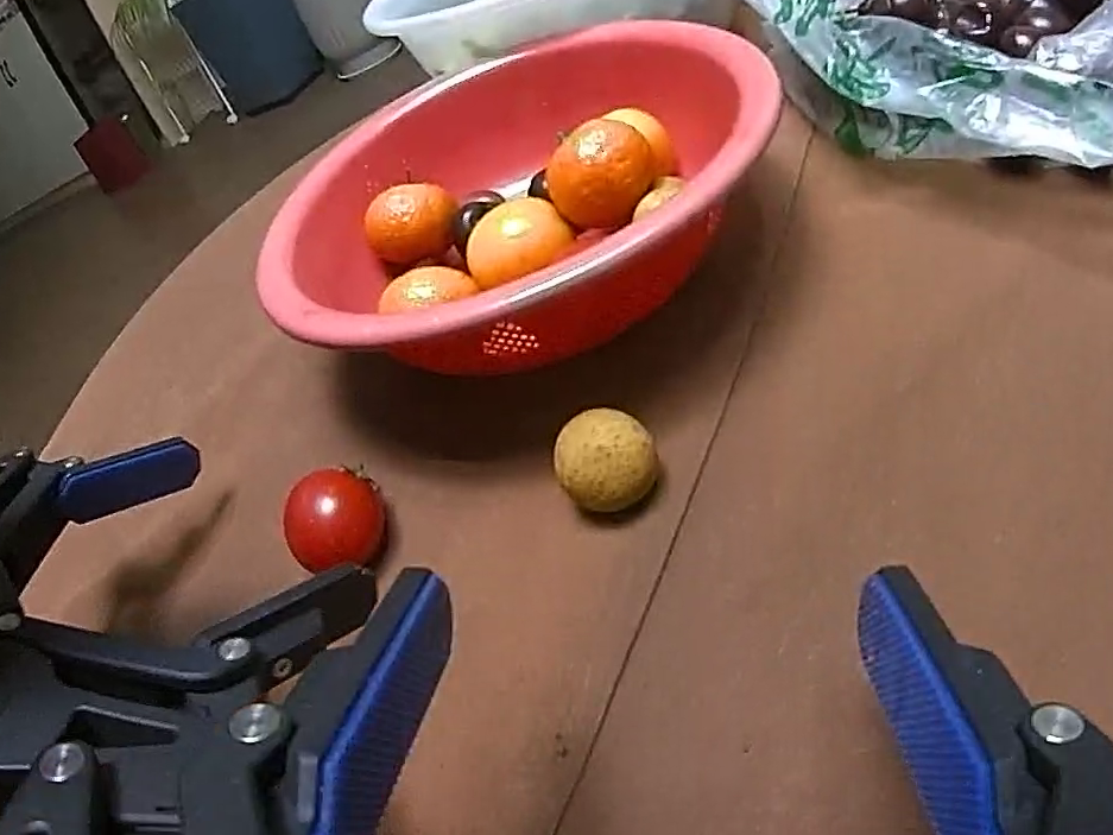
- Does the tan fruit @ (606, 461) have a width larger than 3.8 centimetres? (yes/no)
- No.
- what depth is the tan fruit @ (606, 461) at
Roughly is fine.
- 19 centimetres.
